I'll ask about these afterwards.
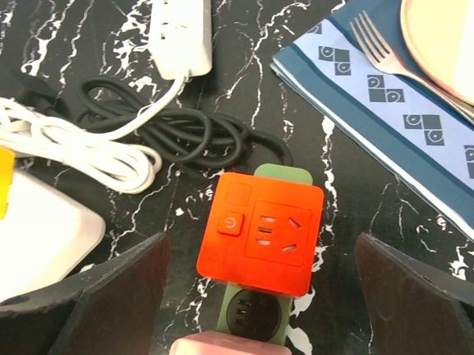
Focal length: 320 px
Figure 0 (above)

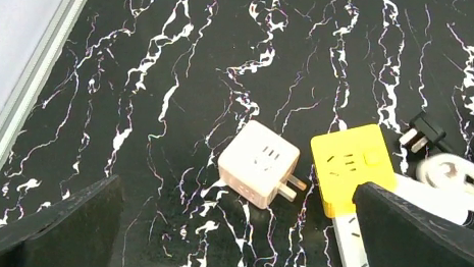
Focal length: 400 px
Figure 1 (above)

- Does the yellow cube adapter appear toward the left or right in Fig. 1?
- Right
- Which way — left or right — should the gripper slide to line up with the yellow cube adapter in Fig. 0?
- Left
